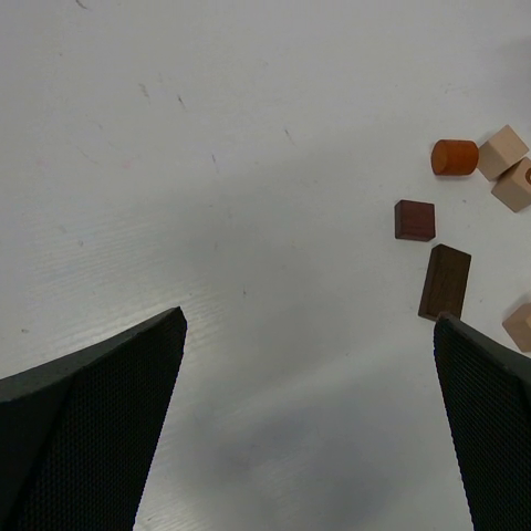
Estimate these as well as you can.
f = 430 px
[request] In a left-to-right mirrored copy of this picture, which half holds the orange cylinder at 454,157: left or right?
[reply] left
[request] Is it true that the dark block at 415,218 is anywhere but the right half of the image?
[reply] no
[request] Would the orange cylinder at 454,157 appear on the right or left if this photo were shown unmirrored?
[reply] right
